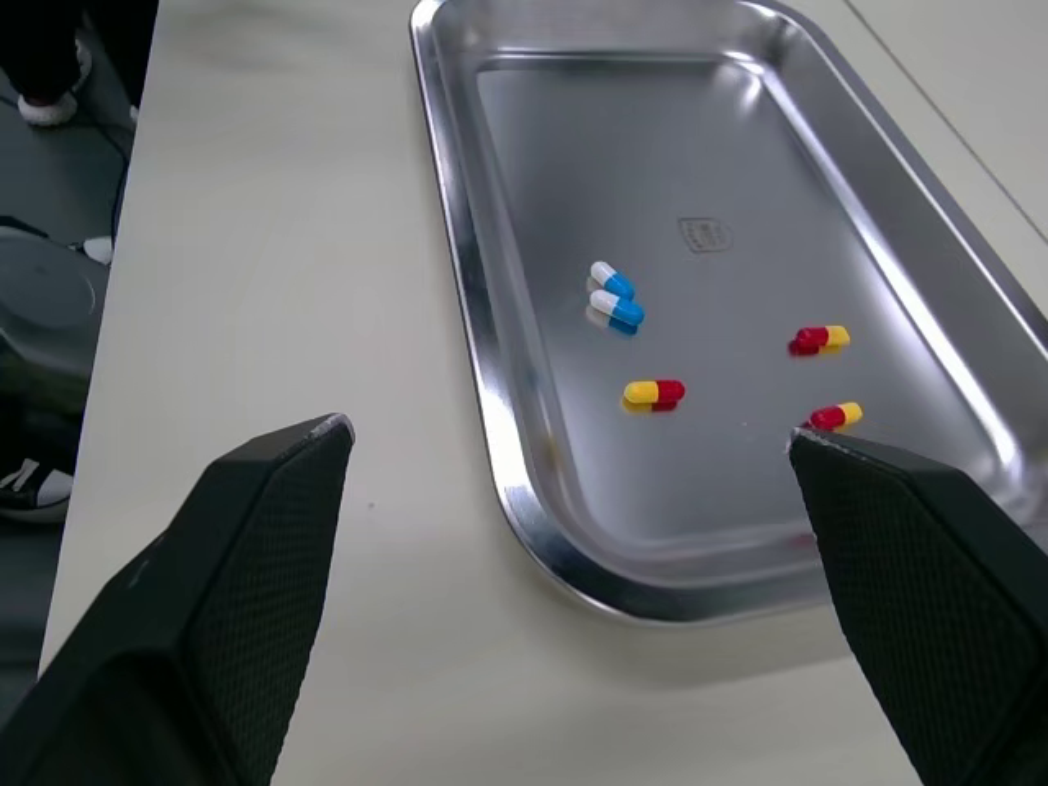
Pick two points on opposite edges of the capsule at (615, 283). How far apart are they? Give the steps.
Actual size ~ 2.0 cm
Edges: (592, 265), (632, 296)
Size in the image = sqrt((632 - 592)**2 + (296 - 265)**2) = 51 px
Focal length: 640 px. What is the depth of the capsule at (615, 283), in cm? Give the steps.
Depth = focal length * actual size / size in the image = 640 * 2.0 / 51 = 25.1 cm
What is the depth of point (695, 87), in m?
0.321
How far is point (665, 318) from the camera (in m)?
0.241
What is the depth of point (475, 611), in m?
0.177
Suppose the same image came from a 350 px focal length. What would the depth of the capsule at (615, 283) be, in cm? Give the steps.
Depth = focal length * actual size / size in the image = 350 * 2.0 / 51 = 13.7 cm
